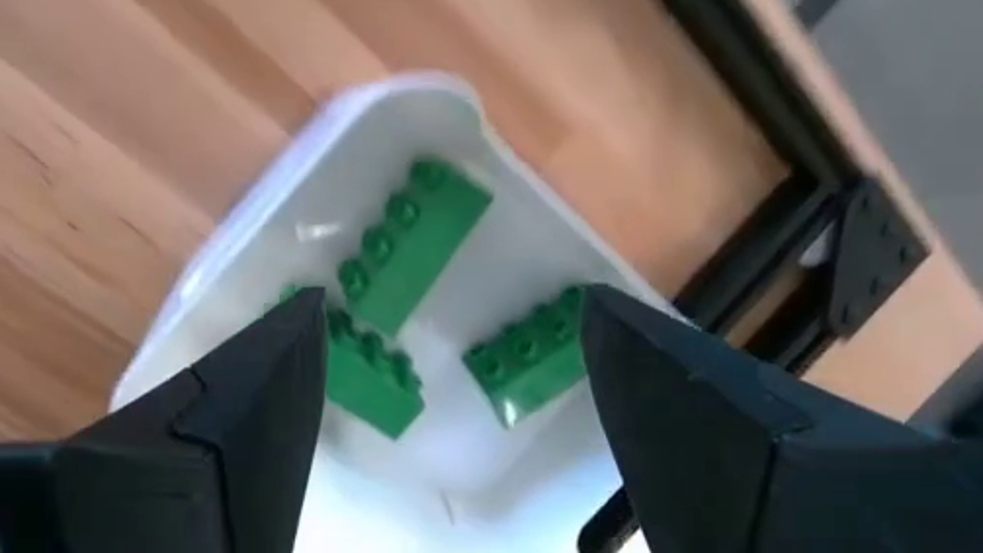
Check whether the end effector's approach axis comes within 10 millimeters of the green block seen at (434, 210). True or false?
false
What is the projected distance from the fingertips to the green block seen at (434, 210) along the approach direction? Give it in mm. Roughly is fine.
115 millimeters
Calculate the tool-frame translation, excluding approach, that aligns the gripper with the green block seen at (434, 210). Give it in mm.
2 millimeters to the right; 26 millimeters down
